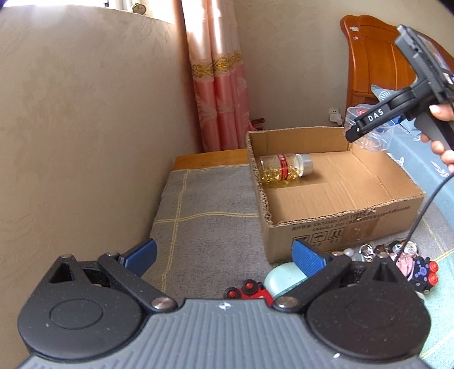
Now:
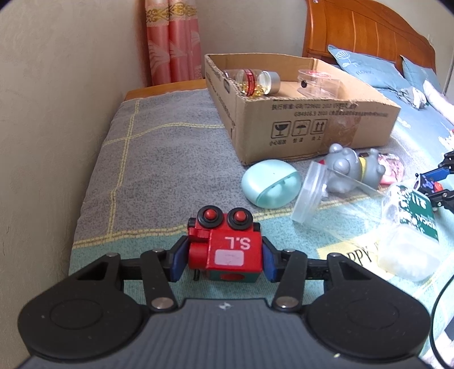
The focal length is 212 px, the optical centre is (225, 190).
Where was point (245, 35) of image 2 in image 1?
[291, 77]
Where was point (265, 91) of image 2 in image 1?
[299, 174]
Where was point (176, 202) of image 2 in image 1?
[212, 291]
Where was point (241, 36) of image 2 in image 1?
[287, 79]
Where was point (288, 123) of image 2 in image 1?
[307, 236]
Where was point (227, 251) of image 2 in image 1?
hidden
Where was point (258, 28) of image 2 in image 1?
[303, 69]
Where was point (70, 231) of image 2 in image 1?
hidden
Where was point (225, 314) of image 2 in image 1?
on the gripper
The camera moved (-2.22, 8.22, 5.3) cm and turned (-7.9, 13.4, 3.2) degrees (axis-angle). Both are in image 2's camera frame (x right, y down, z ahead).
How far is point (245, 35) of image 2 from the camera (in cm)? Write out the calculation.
In image 1: (291, 77)
Lens distortion: too large to triangulate
Depth by eye ≈ 108.9 cm
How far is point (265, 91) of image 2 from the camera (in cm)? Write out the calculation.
In image 1: (299, 174)
Lens distortion: too large to triangulate
Depth by eye ≈ 31.5 cm
